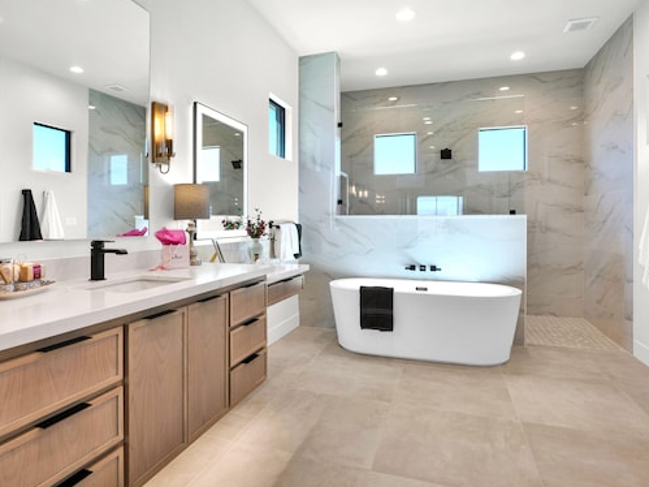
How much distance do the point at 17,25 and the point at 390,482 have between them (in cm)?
256

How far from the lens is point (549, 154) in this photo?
5.55 m

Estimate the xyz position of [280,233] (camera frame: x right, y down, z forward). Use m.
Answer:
(-0.43, -0.09, 4.11)

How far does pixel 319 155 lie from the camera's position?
4788 mm

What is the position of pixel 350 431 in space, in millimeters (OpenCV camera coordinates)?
(139, 1029, 2410)

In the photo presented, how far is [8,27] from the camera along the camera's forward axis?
171 cm

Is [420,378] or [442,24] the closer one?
[420,378]

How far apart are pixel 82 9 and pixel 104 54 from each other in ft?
0.71

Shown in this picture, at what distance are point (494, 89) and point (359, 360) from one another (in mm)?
4089

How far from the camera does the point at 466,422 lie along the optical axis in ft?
8.38

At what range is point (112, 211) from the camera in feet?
7.41

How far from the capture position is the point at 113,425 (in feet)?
5.25

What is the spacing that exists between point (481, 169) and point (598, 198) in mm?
1361

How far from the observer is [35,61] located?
1834 millimetres

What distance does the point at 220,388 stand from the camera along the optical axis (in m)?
2.40

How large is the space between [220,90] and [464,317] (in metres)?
2.61

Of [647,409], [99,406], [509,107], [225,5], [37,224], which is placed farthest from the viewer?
[509,107]

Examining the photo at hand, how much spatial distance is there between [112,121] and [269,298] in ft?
4.74

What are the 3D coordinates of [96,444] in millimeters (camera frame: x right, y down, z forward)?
(-814, 717, 1525)

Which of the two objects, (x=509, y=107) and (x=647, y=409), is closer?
(x=647, y=409)

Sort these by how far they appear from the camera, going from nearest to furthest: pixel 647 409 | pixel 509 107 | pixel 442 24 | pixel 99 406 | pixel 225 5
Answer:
pixel 99 406 < pixel 647 409 < pixel 225 5 < pixel 442 24 < pixel 509 107

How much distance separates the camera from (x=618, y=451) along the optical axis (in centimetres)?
227

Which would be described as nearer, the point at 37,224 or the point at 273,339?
the point at 37,224
